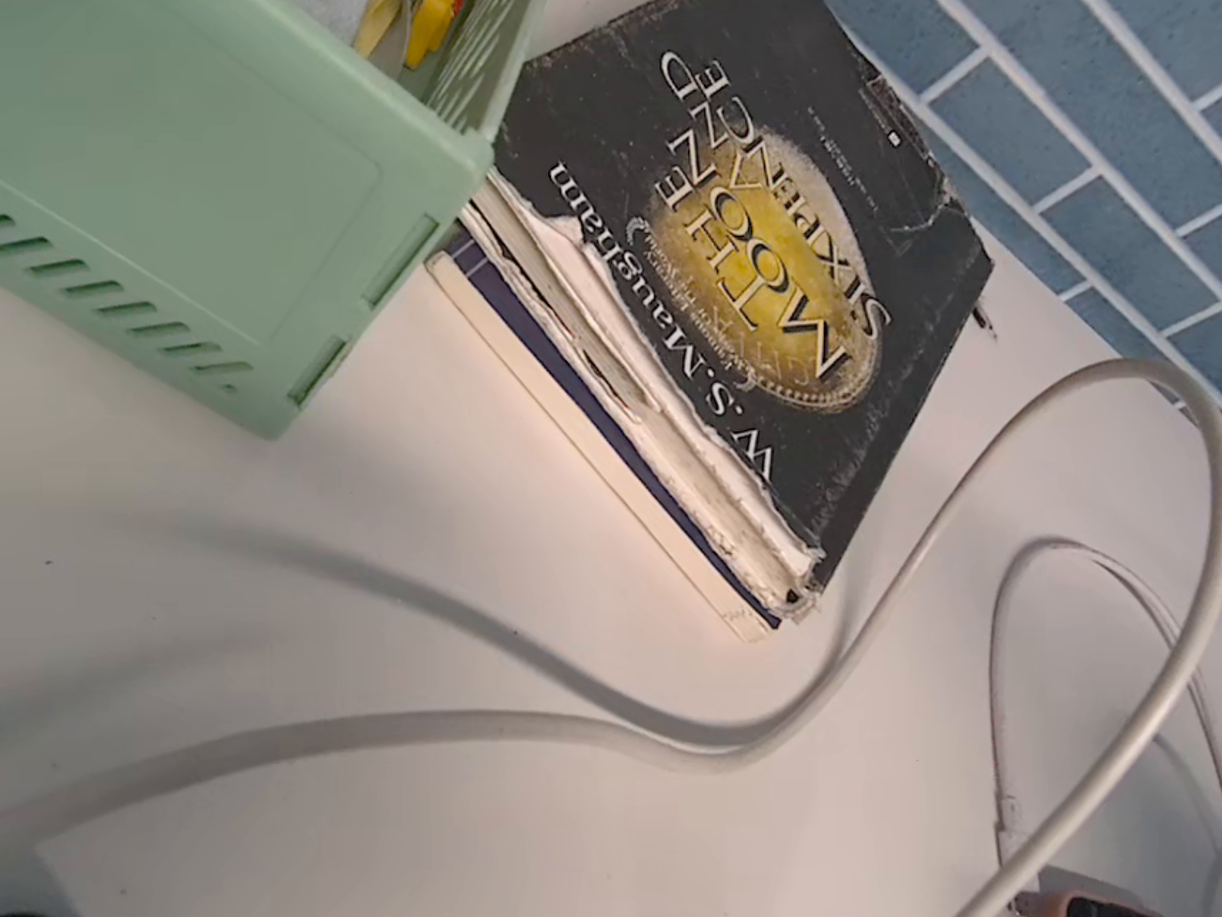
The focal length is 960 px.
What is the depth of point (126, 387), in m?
0.186
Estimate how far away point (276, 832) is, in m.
0.173
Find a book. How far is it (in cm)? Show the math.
Location: (715, 257)
Edges: (554, 50), (896, 449)
Size in the image = sqrt((896 - 554)^2 + (449 - 50)^2) = 526 px
Real size ≈ 14.7 cm
Distance = focal length * real size / size in the image = 960 * 14.7 / 526 = 26.8 cm
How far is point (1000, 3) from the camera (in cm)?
41.3
